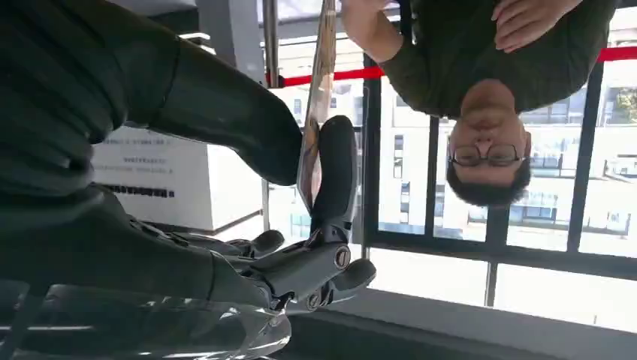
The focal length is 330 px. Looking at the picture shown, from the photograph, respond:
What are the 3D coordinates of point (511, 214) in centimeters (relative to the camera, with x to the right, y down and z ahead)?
(180.7, 30.7, 303.5)

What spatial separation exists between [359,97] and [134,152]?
2.322 metres

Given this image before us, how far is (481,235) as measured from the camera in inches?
125.64

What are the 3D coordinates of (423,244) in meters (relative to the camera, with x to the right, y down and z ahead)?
(1.082, 0.651, 3.366)

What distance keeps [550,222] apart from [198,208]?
325.6 centimetres

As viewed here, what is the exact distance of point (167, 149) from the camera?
3043mm

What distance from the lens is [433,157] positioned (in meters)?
3.232

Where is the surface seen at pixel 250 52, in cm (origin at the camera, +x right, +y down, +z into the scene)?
(-28.5, -54.3, 134.9)

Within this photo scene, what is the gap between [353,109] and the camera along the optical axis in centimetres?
348.0

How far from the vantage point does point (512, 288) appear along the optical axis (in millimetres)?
3140

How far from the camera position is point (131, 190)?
3.264 m

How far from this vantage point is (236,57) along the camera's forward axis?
49.58 inches

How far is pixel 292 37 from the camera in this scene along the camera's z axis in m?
3.097

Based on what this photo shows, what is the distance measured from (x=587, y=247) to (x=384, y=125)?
2.147m

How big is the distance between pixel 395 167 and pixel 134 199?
2706mm

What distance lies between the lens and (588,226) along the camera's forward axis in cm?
285.8

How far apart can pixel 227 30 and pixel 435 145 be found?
8.165 ft

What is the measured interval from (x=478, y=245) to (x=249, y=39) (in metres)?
2.882
